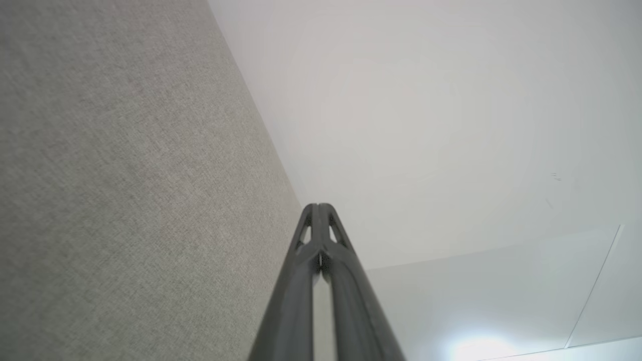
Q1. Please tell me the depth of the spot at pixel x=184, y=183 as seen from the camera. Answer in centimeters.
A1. 20.7 cm

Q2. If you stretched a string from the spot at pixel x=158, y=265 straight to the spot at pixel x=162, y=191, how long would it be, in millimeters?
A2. 53 mm

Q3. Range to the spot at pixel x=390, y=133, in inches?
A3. 22.6 in

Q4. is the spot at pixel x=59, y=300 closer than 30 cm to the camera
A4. yes

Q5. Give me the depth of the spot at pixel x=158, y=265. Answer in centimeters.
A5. 16.8 cm

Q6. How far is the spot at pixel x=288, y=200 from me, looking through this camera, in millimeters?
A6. 414 mm

